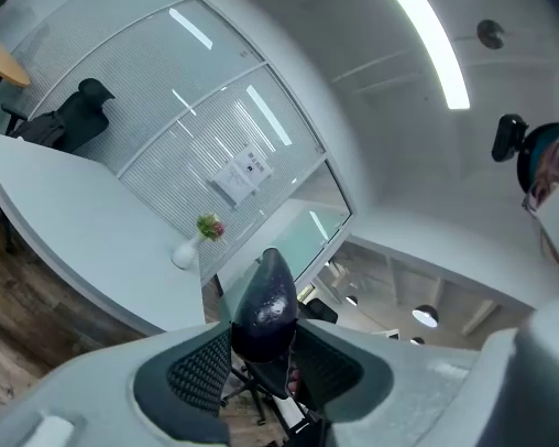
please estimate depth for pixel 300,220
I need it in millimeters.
About 2085 mm

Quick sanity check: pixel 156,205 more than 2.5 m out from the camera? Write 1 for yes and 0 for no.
0

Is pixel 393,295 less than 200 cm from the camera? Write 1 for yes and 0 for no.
0

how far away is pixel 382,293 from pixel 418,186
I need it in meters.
About 4.31 m

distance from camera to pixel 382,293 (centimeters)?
About 504 cm

